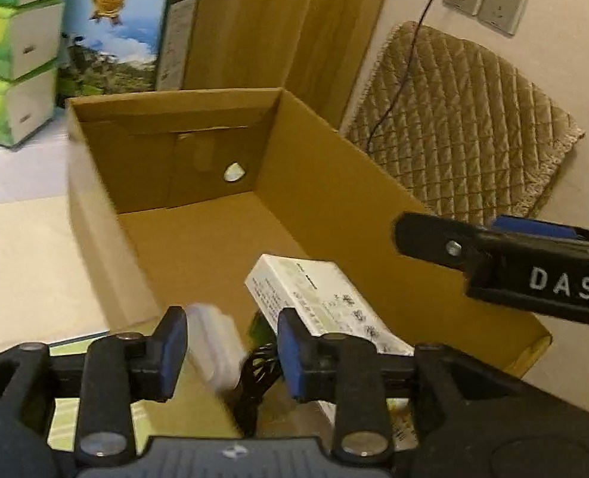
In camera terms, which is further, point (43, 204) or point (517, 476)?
point (43, 204)

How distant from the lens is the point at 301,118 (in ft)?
1.347

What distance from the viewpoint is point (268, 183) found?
477 mm

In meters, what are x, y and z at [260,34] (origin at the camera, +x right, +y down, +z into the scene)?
(-0.054, -0.362, 0.733)

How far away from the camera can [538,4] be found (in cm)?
60.0

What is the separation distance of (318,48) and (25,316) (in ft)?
2.455

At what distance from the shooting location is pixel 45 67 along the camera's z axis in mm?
426

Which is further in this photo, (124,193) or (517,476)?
(124,193)

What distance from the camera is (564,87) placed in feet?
2.004

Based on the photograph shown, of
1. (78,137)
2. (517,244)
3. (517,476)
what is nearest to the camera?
(517,476)

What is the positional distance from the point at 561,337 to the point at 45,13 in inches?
36.61

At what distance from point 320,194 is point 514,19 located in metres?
0.548

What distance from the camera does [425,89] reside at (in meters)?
0.760

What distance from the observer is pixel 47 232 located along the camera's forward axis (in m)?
0.364

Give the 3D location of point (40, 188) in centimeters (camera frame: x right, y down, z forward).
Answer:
(-25.8, -4.9, 39.9)

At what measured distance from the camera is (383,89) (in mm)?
818

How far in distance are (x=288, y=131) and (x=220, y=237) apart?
0.407ft

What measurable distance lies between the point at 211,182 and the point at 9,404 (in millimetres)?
400

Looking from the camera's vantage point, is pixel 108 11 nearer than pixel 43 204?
No

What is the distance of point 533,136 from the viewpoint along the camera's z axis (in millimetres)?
616

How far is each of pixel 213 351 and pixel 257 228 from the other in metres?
0.210

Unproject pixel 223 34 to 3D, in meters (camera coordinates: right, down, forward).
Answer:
(-0.113, -0.345, 0.690)

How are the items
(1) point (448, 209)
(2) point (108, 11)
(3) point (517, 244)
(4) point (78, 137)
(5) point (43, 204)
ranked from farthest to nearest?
(1) point (448, 209)
(2) point (108, 11)
(5) point (43, 204)
(4) point (78, 137)
(3) point (517, 244)
